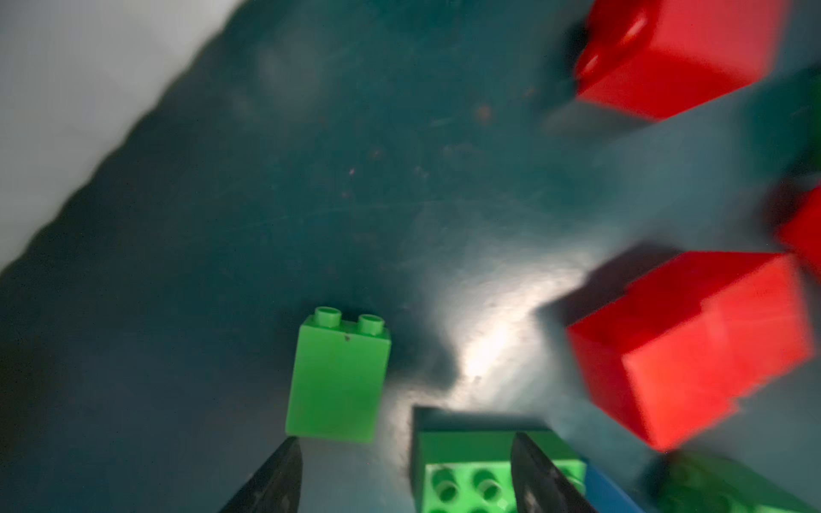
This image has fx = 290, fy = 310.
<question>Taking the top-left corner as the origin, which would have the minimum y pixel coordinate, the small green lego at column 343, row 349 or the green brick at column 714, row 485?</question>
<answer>the small green lego</answer>
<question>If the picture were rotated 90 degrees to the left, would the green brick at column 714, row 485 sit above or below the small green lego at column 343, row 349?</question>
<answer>above</answer>
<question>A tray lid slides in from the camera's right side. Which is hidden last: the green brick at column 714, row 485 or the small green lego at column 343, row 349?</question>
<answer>the small green lego</answer>
